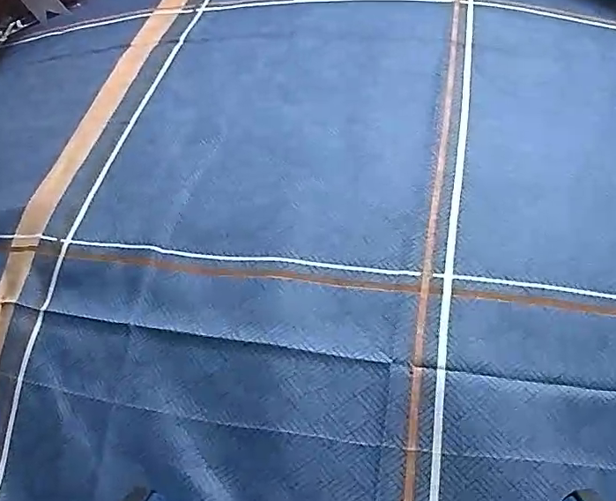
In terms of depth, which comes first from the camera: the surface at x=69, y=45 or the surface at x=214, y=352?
The surface at x=214, y=352
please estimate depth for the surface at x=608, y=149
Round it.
0.26 m
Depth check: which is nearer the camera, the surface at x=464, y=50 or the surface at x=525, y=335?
The surface at x=525, y=335
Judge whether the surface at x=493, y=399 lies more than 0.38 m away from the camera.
No
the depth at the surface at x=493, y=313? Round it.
0.22 m
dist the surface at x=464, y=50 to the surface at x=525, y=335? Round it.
0.19 m
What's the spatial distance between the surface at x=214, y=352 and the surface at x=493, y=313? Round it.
0.12 m
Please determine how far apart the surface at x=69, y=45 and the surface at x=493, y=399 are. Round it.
0.43 m
